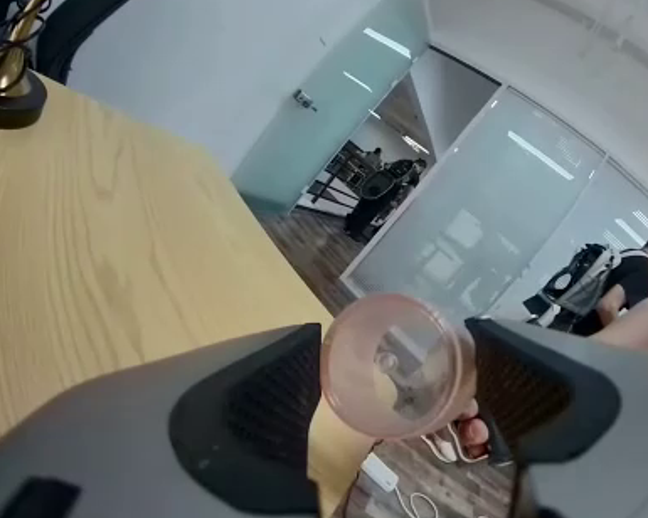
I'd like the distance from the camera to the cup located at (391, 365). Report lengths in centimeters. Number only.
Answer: 9.4
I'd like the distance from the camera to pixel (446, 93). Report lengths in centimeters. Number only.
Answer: 228.1
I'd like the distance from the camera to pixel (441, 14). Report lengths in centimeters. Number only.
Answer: 163.8
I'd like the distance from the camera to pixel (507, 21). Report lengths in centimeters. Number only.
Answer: 134.9
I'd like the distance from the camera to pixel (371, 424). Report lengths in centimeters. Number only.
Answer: 8.9
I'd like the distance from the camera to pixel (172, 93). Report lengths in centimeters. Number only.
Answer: 115.6
